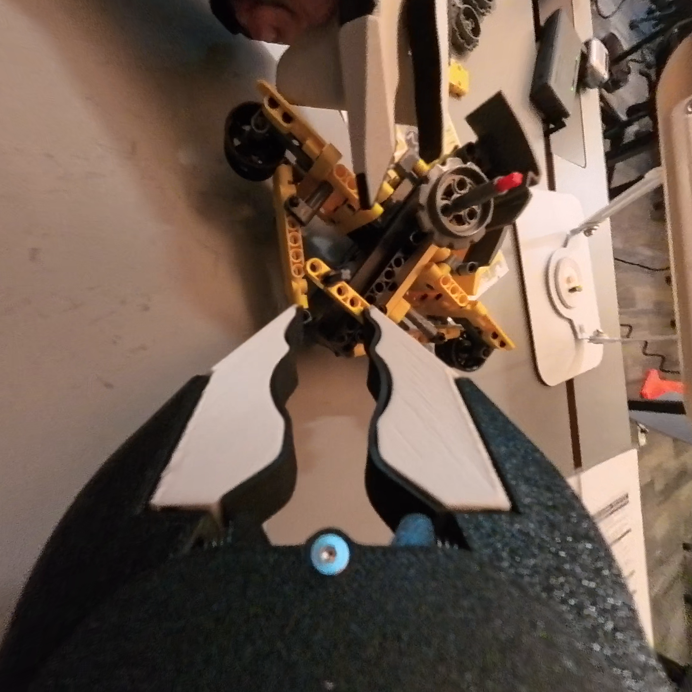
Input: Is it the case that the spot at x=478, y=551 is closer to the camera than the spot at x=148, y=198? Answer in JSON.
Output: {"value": true}
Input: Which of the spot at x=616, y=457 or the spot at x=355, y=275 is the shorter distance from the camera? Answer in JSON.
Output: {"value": "spot at x=355, y=275"}
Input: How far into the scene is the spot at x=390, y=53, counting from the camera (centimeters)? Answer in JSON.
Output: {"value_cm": 13.0}
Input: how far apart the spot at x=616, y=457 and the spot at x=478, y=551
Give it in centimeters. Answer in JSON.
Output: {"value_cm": 55.6}
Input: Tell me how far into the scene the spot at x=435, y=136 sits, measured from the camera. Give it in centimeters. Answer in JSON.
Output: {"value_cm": 19.7}
